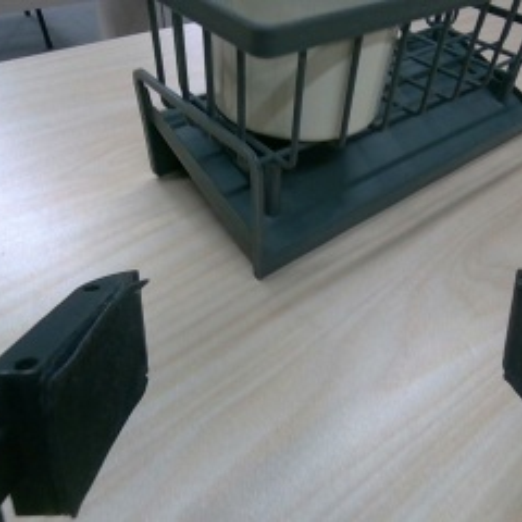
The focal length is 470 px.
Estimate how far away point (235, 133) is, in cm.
20.4
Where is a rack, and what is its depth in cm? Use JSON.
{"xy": [290, 188], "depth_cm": 22.0}
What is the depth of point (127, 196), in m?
0.243
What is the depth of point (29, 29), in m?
2.040
